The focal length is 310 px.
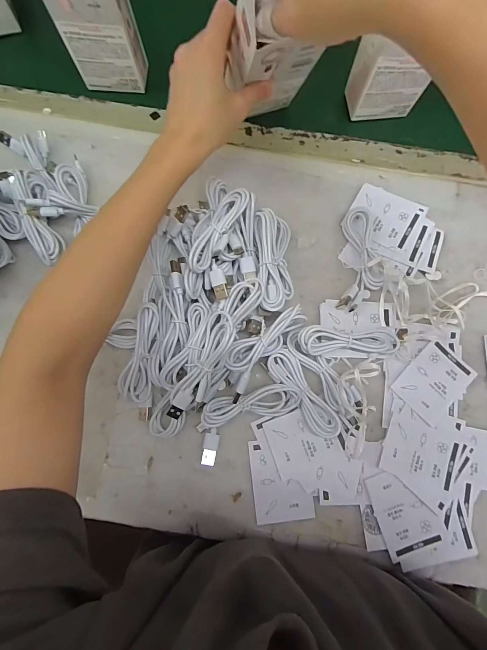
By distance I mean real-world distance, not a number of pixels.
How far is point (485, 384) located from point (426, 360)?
6.1cm

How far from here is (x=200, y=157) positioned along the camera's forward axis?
26.2 cm

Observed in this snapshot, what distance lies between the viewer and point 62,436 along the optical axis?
7.78 inches

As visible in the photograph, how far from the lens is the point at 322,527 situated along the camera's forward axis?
0.919ft

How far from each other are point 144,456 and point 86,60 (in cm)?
42.2

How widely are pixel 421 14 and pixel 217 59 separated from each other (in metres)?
0.178

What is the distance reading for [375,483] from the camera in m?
0.281

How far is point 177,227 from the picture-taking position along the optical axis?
0.290 metres

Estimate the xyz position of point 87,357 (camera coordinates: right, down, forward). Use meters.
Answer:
(-0.114, 0.024, 0.228)

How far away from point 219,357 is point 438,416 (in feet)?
0.711

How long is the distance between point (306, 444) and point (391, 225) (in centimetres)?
24.2

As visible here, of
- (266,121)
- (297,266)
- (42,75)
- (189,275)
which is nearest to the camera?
(189,275)

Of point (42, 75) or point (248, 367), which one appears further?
point (42, 75)

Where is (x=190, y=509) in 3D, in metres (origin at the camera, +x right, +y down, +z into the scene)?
(-0.048, 0.167, 0.283)

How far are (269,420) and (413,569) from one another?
17.8cm

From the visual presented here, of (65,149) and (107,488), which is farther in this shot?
(65,149)

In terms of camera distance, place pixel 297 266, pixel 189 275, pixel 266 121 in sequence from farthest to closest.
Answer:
pixel 266 121, pixel 297 266, pixel 189 275

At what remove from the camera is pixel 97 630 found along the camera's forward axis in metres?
0.150

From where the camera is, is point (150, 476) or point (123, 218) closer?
point (123, 218)

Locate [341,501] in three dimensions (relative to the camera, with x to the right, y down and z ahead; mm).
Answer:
(88, 159, 279)

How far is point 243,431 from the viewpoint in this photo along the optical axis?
29.4 cm

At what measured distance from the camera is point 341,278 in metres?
0.324

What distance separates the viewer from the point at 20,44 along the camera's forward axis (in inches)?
16.83
